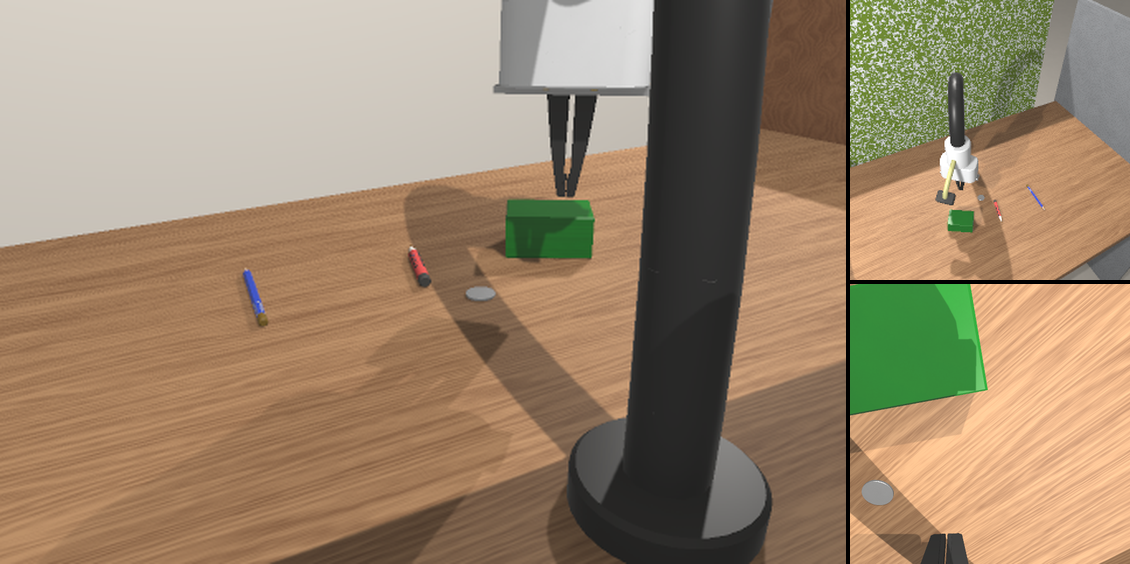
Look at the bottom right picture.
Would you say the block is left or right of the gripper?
left
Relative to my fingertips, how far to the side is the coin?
left by 5.9cm
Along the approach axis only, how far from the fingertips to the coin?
approx. 7.5cm
